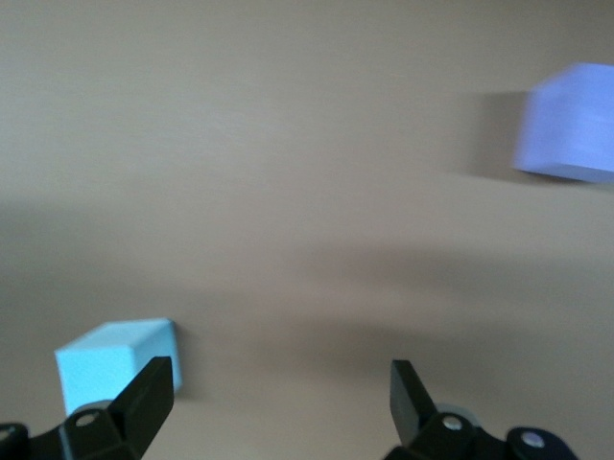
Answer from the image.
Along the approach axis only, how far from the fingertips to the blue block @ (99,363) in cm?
10.6 cm
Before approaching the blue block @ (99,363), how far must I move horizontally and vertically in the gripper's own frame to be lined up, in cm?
left 14.4 cm; down 5.1 cm
